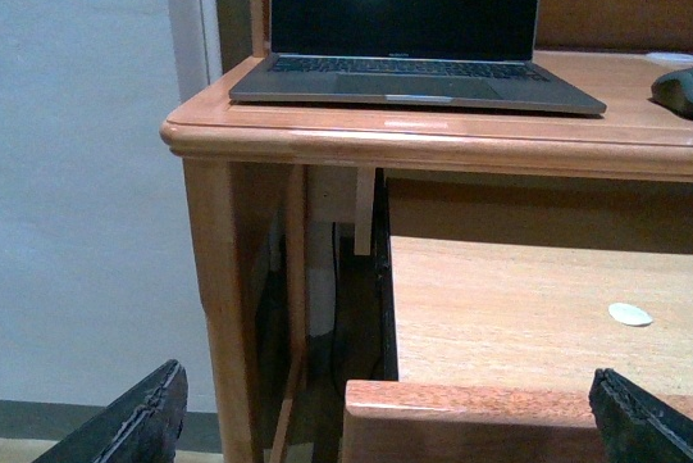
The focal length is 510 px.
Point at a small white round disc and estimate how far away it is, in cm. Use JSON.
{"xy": [632, 314], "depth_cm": 31.2}
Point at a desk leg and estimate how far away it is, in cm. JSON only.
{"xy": [231, 348], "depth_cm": 46.3}
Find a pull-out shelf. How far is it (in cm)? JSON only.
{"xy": [536, 334], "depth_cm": 29.2}
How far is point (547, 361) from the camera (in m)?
0.27
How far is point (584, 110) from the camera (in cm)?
39.2
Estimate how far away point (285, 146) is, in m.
0.35
